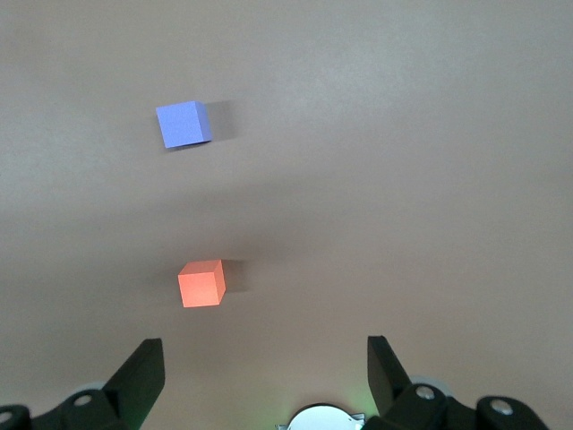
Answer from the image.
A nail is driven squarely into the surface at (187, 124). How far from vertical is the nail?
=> about 1 degree
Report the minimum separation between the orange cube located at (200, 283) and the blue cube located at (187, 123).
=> about 20 centimetres
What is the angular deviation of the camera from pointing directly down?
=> about 14 degrees
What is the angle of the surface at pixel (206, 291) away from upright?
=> about 89 degrees
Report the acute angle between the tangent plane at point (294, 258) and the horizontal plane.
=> about 0 degrees
